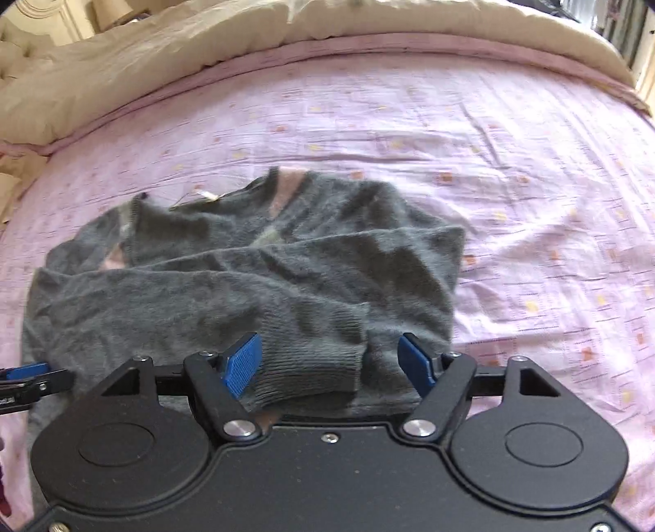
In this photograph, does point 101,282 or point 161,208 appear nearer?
point 101,282

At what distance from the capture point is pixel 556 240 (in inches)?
8.41

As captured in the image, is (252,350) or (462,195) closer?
(252,350)

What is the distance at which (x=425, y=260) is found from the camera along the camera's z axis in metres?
0.199

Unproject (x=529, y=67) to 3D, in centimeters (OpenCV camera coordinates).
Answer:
(36.5, -37.0, 38.4)

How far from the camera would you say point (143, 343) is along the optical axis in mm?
198

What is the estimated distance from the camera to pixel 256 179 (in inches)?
10.94

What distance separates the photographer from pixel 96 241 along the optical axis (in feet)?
0.912

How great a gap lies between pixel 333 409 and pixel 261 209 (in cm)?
17.7

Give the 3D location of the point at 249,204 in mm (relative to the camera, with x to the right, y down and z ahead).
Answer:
(-74, -58, 268)

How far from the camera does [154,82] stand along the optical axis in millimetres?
432

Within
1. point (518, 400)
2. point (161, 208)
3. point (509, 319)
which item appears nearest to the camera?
point (518, 400)

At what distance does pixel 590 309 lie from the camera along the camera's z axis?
17.9 centimetres

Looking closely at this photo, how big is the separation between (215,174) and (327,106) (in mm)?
162

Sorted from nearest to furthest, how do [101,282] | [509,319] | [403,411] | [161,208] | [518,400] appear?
[518,400] < [403,411] < [509,319] < [101,282] < [161,208]

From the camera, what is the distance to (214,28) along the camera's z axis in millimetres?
385

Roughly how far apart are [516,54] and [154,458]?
0.661m

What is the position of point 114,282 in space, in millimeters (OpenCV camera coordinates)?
(-197, 13, 228)

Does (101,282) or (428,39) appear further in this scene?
(428,39)

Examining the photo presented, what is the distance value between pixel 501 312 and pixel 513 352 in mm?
31

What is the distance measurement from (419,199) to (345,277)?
0.102m

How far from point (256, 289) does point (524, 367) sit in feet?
0.569

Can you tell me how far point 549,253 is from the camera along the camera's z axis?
0.688 ft
